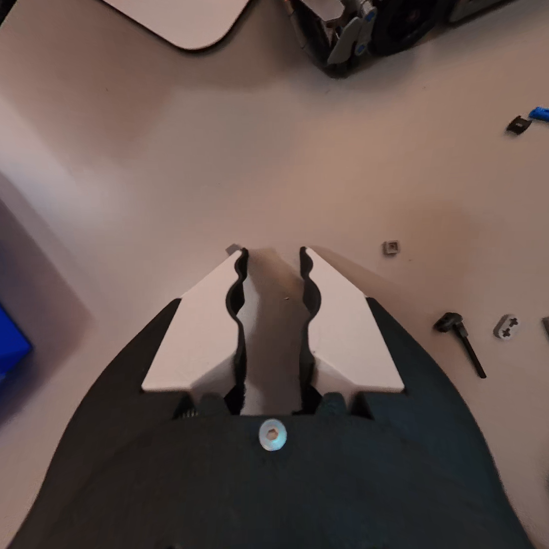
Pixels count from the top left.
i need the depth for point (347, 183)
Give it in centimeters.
About 15.3 cm.

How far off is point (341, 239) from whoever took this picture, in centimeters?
About 15.2 cm.

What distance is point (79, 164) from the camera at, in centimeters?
About 17.6 cm.

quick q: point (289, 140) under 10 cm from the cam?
No.

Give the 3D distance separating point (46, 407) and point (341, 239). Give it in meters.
About 0.245 m.

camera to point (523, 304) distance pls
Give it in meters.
About 0.137 m.

